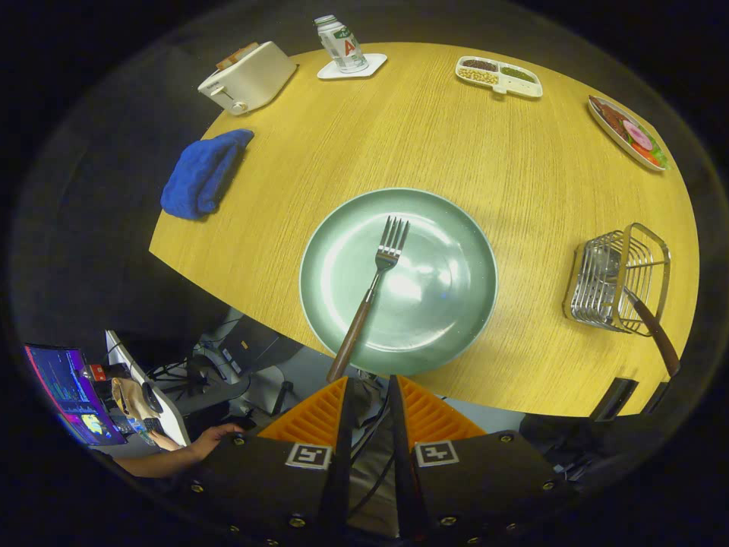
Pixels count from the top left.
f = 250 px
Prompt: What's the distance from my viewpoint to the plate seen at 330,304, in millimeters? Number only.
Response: 281

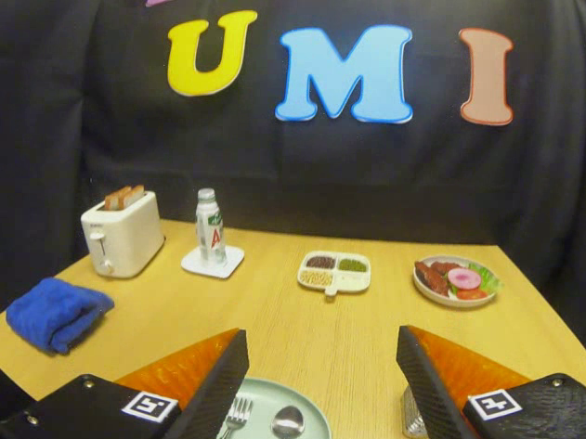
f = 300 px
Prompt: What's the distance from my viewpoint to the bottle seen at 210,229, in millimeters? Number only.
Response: 656

